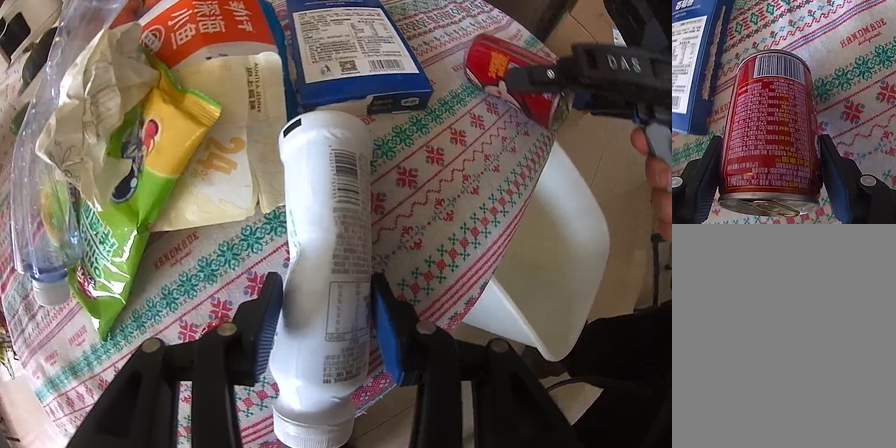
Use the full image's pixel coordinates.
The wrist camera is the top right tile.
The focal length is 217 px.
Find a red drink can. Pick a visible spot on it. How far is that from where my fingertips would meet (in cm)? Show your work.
Where the fingertips would meet: pixel (773, 144), depth ≈ 12.9 cm
Red drink can: pixel (773, 126), depth ≈ 9.5 cm
Ahead = object depth − fingertip depth = 9.5 − 12.9 = -3.4 cm
Right of the fingertips ≈ 0.0 cm
Down from the fingertips ≈ -1.8 cm
Distance = √(ahead² + right² + down²) = √((-3.4)² + 0.0² + (-1.8)²) = 3.8 cm
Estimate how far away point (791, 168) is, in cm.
8.4
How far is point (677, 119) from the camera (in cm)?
17.5
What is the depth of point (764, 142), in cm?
9.0
